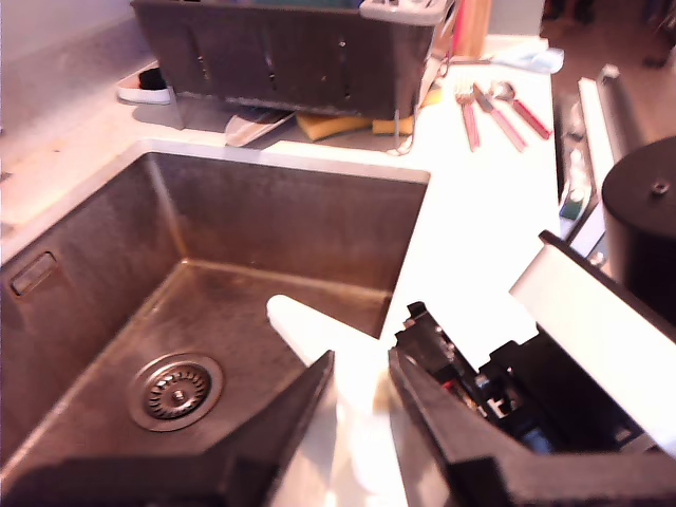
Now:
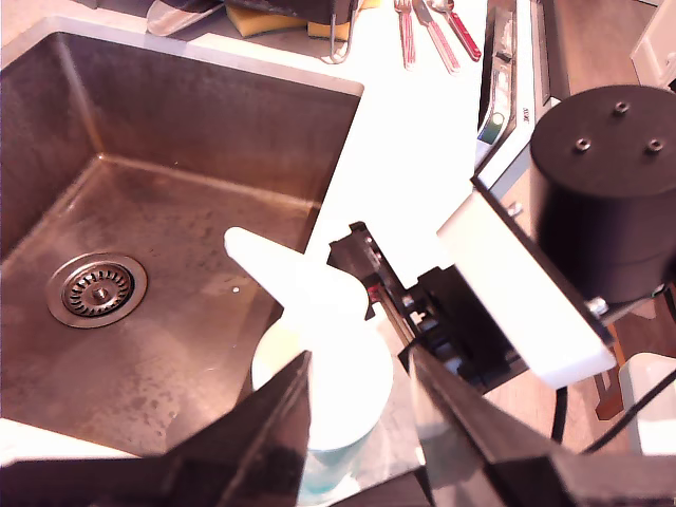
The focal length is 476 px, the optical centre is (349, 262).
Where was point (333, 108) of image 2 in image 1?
[400, 197]
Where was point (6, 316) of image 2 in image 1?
[89, 420]
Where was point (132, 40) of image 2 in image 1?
[213, 153]
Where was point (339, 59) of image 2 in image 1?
[404, 151]
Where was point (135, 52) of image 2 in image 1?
[216, 163]
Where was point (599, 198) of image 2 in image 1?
moved
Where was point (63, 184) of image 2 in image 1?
[150, 288]
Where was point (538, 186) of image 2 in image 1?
moved
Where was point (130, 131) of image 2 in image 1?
[211, 235]
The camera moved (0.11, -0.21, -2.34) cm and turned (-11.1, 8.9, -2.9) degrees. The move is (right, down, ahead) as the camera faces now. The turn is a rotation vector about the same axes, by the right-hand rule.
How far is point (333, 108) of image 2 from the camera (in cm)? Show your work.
Same point in image 1: (400, 197)
Lens distortion: small
With the camera's turn undone = (400, 197) rotated by (11.1, -8.9, 2.9) degrees = (332, 101)
Disparity in y = 101 - 108 = -7 px, too small to triangulate
Depth by eye: about 58.9 cm
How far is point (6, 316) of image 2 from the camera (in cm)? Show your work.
Same point in image 1: (89, 420)
Lens distortion: small
With the camera's turn undone = (89, 420) rotated by (11.1, -8.9, 2.9) degrees = (-8, 318)
Disparity in x = -8 - 6 = -14 px
Pixels from centre = -8 - 349 = -357 px
Depth = (focal length * move right - pixels from centre * move ahead) / disparity = (476 * 0.11 - (-357) * (-2.34)) / (-14) = (52.36 - 835.38) / (-14) = -783.02 / (-14) = 55.9 cm
